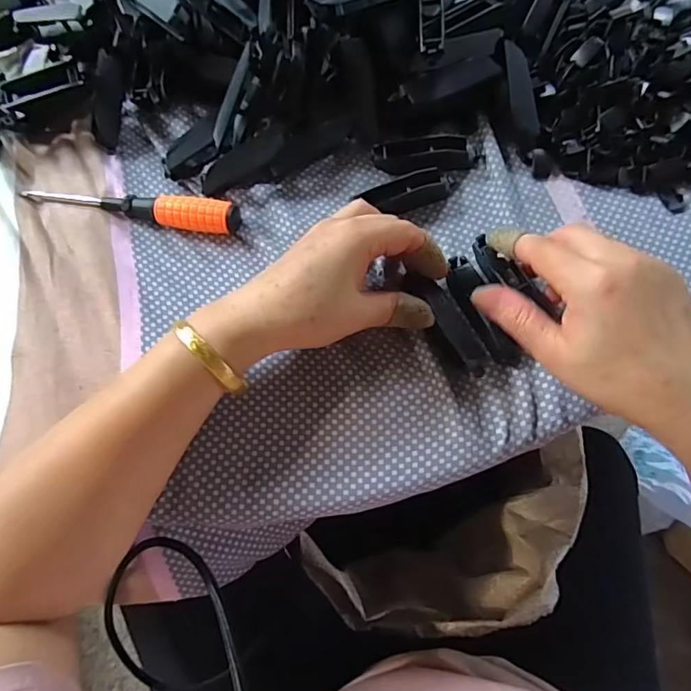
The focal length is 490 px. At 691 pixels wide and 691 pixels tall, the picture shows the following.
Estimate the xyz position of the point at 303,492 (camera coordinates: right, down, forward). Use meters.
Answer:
(-0.025, 0.085, 0.282)

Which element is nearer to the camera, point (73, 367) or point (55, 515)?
point (55, 515)

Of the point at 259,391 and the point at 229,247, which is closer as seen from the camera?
the point at 259,391

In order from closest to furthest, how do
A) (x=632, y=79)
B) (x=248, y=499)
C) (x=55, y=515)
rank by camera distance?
(x=55, y=515) → (x=248, y=499) → (x=632, y=79)

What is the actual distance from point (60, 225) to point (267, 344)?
202 mm

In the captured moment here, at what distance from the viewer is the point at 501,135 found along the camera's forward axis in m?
0.355

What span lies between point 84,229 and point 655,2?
435 millimetres

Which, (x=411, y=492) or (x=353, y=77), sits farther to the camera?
(x=353, y=77)

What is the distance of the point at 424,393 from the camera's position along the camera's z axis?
11.77 inches

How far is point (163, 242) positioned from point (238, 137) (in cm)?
9.3

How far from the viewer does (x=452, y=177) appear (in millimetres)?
346

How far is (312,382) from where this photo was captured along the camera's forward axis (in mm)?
302

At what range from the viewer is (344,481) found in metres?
0.283

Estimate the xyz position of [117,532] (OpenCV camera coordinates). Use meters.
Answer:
(-0.123, 0.101, 0.262)

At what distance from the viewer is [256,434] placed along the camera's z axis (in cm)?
29.4

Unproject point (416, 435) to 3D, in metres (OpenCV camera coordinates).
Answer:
(0.042, 0.054, 0.291)

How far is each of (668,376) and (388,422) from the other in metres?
0.144

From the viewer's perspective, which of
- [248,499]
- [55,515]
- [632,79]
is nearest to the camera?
[55,515]

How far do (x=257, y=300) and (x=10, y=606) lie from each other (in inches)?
7.22

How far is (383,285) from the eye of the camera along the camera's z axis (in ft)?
1.058

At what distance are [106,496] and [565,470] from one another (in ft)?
1.394

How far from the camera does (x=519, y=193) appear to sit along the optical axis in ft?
1.117

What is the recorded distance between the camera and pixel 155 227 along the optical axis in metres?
0.342
